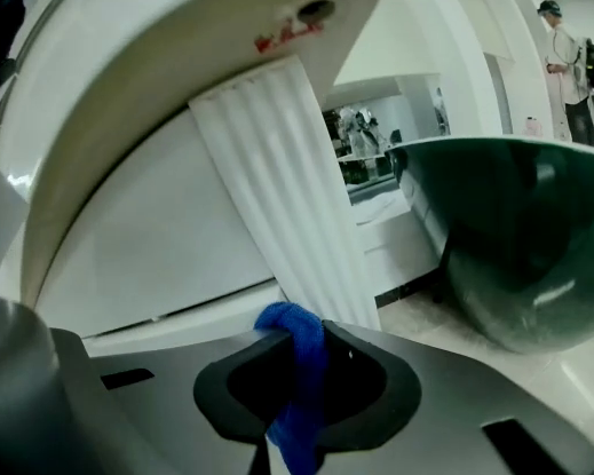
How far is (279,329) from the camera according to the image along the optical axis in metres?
0.094

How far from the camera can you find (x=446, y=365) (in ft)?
0.141

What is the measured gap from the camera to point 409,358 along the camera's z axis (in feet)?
0.178

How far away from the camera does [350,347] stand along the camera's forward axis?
72mm

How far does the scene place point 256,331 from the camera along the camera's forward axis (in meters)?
0.090

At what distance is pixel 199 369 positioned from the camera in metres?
0.052

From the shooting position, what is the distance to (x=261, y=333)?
0.287 ft

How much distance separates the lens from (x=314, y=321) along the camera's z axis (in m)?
0.094
